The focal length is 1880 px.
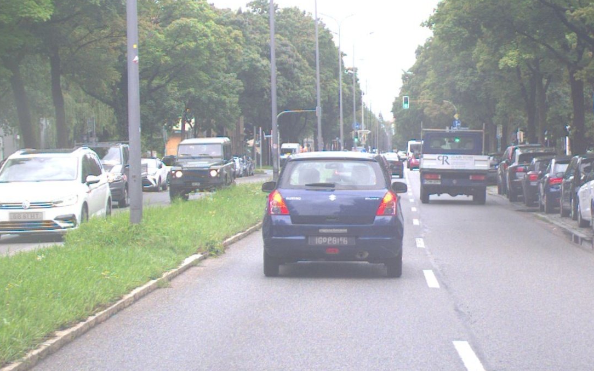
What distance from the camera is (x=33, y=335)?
13081mm

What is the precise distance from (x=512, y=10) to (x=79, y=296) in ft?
153

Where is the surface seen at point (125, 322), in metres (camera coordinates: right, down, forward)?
(-1.50, 1.19, 16.42)

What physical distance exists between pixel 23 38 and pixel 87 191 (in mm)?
26453

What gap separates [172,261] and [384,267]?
2.49 meters

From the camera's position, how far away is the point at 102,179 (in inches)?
1350

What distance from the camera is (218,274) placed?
899 inches

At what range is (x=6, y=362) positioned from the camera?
12.0 metres

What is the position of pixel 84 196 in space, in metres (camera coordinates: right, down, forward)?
(-3.78, 0.20, 33.50)

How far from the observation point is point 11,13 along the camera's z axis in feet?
185

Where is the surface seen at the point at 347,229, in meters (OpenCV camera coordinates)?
(0.57, 0.50, 21.37)

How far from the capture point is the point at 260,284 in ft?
69.6

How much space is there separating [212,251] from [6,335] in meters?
13.4

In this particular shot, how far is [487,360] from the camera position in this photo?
13.8 meters

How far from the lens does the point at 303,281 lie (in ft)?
71.0

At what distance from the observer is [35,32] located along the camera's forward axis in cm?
6026
